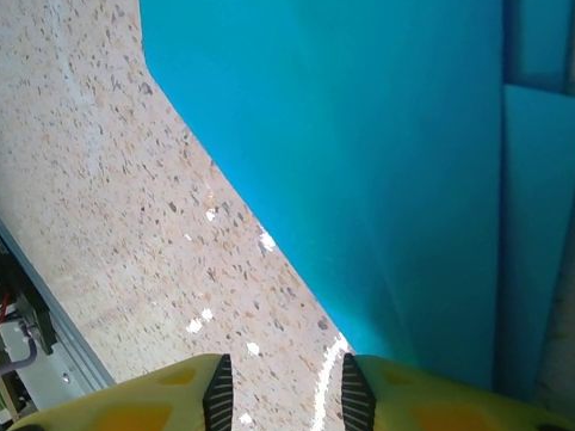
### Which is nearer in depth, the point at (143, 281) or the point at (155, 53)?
The point at (155, 53).

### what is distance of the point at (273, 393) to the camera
Approximately 5.6 in.

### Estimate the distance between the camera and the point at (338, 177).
Approximately 3.5 in.

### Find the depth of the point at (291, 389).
Approximately 5.3 in.

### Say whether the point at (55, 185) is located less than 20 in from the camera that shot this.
Yes.

